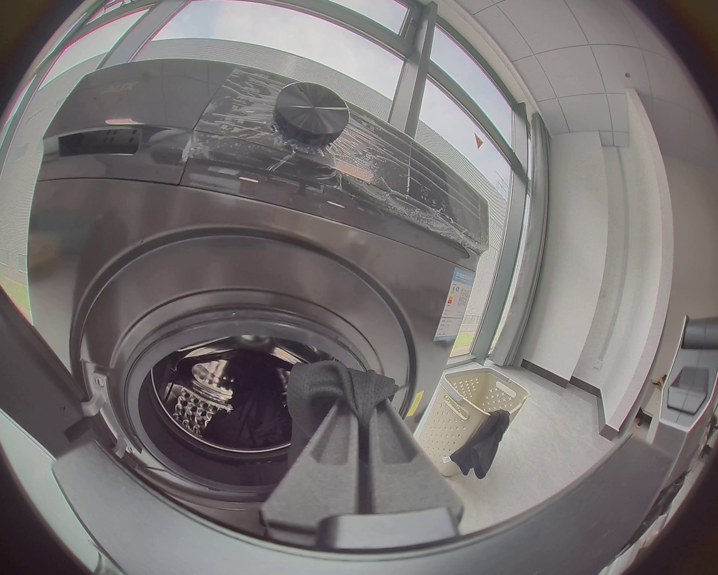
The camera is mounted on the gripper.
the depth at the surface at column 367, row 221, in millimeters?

The camera is separated from the surface at column 367, row 221 by 170 millimeters.

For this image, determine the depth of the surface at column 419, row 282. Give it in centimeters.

The surface at column 419, row 282 has a depth from the camera of 22.1 centimeters.

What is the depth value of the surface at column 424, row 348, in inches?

The range from the camera to the surface at column 424, row 348 is 10.2 inches.

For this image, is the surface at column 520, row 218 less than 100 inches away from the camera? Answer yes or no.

Yes.

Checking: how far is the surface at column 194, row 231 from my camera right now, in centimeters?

In camera coordinates, the surface at column 194, row 231 has a depth of 11.3 centimeters.

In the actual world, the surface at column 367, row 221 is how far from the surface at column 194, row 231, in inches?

Measured point to point, the surface at column 367, row 221 and the surface at column 194, row 231 are 5.6 inches apart.

